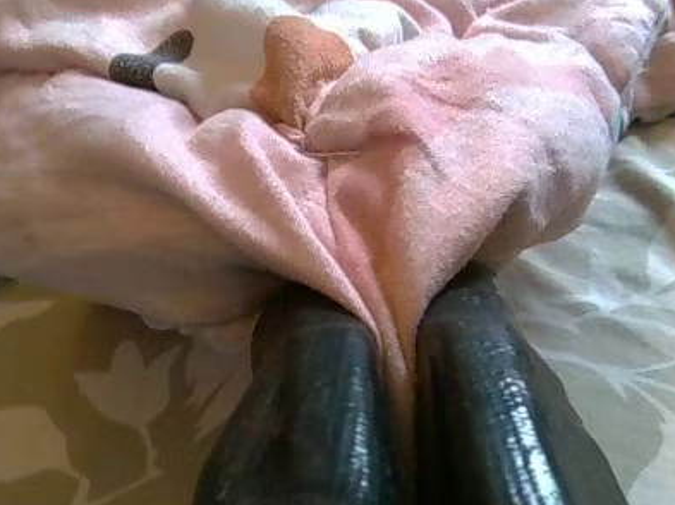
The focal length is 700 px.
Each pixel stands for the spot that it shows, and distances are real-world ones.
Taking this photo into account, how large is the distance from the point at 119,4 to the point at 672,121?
0.232 meters

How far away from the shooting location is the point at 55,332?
22.3 centimetres

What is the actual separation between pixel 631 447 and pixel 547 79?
0.451 feet

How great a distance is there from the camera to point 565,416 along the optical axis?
0.200 ft

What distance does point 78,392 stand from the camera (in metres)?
0.210

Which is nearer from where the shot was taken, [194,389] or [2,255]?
[2,255]

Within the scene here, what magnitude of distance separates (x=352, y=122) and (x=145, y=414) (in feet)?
0.452

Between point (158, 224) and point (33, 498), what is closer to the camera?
point (158, 224)

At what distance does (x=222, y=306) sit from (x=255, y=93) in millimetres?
36

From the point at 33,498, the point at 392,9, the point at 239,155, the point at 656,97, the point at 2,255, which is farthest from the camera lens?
the point at 656,97

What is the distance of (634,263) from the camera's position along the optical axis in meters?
0.248

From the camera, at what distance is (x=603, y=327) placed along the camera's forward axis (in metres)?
0.231

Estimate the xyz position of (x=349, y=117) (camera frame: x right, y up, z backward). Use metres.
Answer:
(0.002, 0.019, -0.098)

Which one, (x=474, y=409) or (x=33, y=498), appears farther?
(x=33, y=498)

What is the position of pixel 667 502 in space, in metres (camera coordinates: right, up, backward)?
(0.096, -0.073, -0.191)

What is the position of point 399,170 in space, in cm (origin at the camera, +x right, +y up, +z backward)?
(0.8, 1.0, -8.8)

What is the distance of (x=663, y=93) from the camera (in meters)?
0.288

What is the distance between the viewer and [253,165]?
3.64 inches

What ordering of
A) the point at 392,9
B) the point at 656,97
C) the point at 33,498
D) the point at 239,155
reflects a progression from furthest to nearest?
1. the point at 656,97
2. the point at 33,498
3. the point at 392,9
4. the point at 239,155

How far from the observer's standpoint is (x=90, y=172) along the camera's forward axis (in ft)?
0.366

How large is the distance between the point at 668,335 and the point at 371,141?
0.177 metres

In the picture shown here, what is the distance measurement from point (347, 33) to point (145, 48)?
0.047 metres

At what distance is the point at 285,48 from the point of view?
0.380ft
